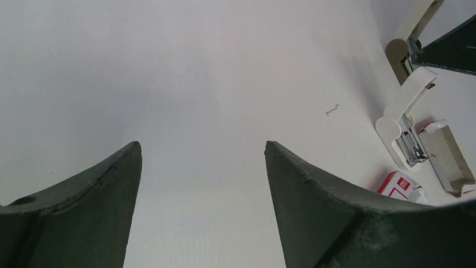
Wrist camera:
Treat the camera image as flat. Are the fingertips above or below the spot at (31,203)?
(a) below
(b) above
(b)
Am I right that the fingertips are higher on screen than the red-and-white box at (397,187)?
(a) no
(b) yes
(b)
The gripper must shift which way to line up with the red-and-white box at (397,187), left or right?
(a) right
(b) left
(a)
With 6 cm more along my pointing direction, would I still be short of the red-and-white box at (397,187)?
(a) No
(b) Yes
(a)
